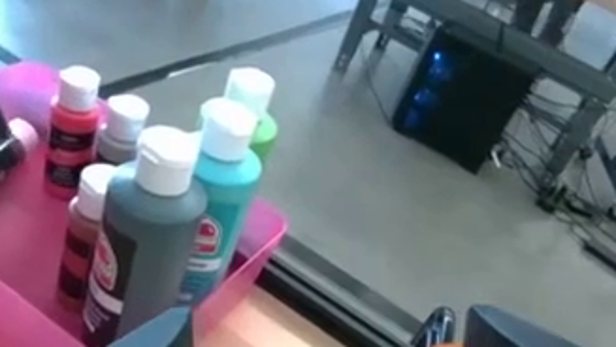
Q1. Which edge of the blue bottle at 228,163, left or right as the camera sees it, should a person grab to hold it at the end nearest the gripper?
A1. right

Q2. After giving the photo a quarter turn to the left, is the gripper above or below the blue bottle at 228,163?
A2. above

